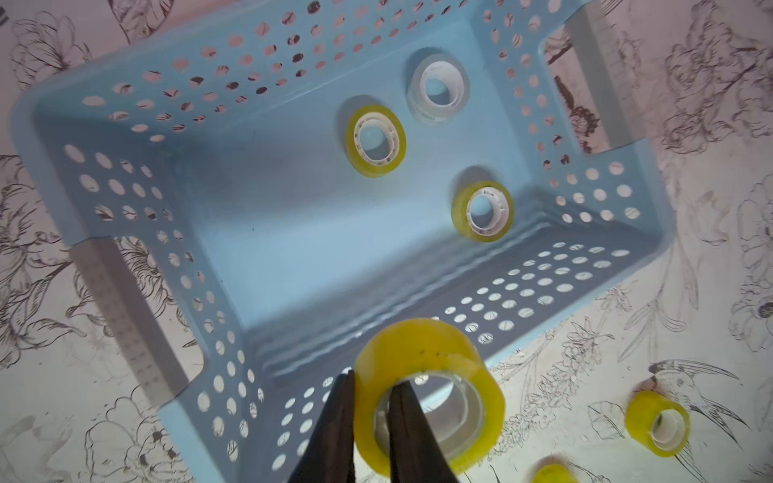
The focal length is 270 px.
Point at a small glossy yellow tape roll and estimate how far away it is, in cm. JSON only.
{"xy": [374, 116], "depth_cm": 20.1}
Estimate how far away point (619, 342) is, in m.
0.255
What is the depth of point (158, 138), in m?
0.180
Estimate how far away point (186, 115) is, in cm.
17.2
